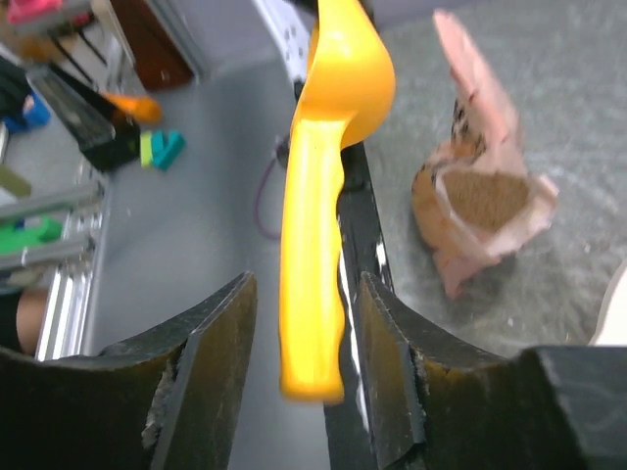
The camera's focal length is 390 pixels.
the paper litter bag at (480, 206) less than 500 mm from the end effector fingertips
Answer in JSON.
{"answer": true}

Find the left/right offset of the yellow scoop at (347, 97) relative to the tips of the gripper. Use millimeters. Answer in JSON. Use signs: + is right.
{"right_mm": 16}

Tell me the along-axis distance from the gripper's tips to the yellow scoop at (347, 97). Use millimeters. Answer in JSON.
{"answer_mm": 69}

